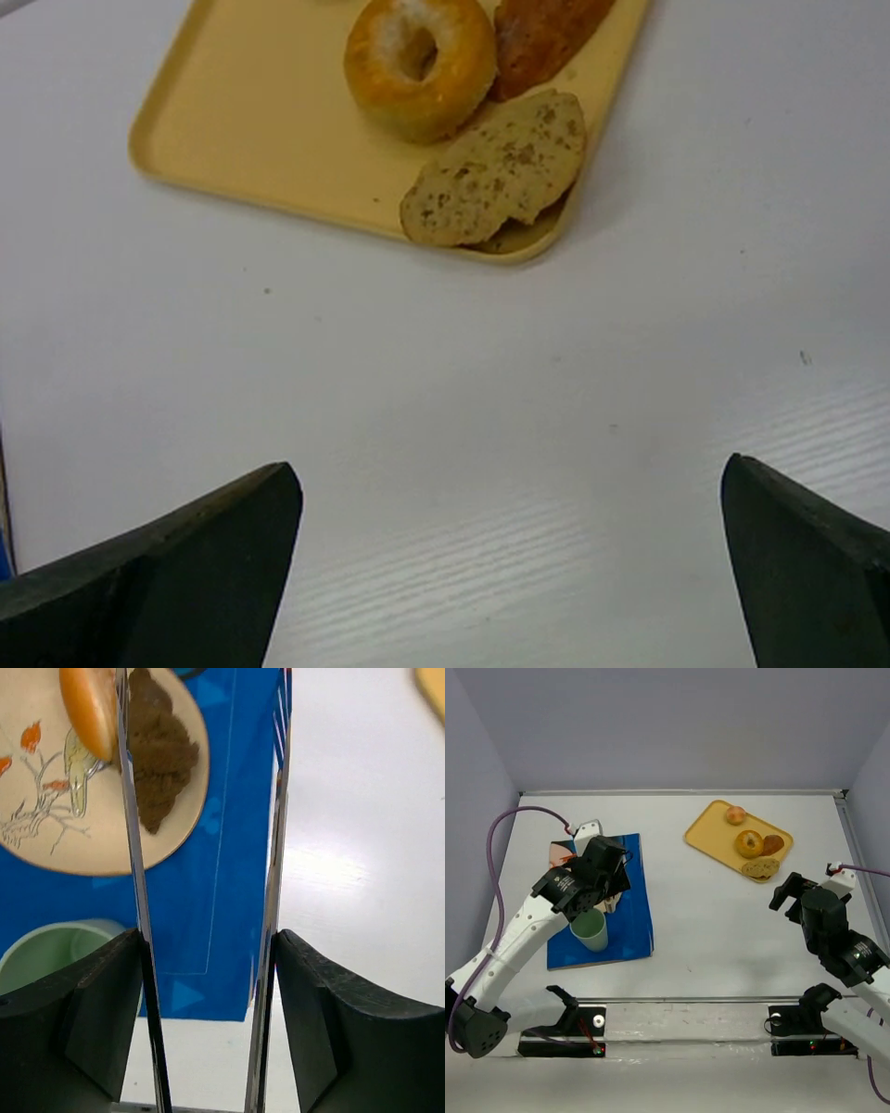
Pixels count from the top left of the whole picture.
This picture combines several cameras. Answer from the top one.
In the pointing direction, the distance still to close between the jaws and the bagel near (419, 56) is 0.311 m.
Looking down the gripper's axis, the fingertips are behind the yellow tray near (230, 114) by 0.345 m.
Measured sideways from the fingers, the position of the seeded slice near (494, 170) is 0.013 m left.
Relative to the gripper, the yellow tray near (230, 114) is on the left.
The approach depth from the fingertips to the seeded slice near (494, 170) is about 0.227 m.
